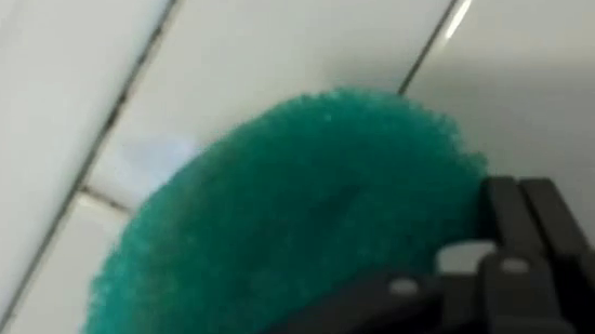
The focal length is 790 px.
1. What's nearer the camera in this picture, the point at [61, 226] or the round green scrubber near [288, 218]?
The round green scrubber near [288, 218]
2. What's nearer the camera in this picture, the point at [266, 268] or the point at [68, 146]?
The point at [266, 268]
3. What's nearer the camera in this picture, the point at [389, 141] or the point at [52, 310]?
The point at [389, 141]
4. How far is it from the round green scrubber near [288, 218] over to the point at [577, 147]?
About 7 cm
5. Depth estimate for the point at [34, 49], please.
About 20 cm
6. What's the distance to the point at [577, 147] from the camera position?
About 19 cm
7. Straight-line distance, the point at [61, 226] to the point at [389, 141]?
About 9 cm
